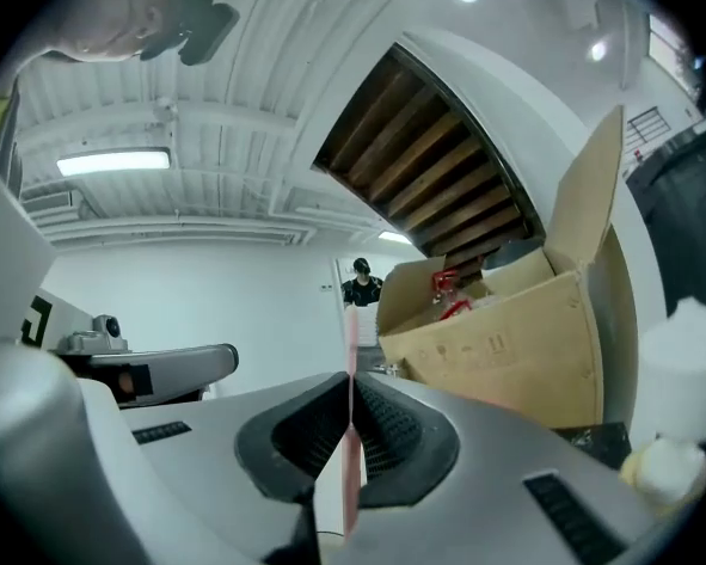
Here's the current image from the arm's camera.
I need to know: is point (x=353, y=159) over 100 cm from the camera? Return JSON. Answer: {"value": true}
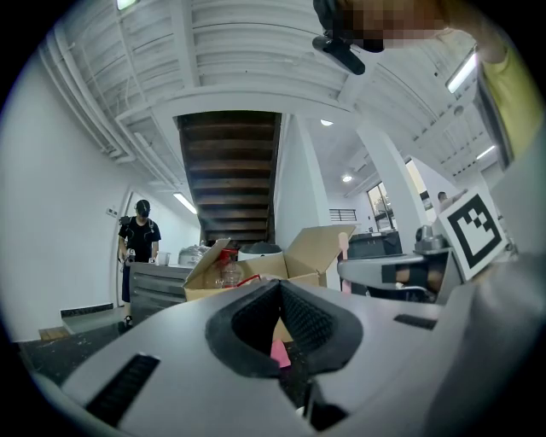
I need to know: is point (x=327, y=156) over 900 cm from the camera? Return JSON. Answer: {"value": false}
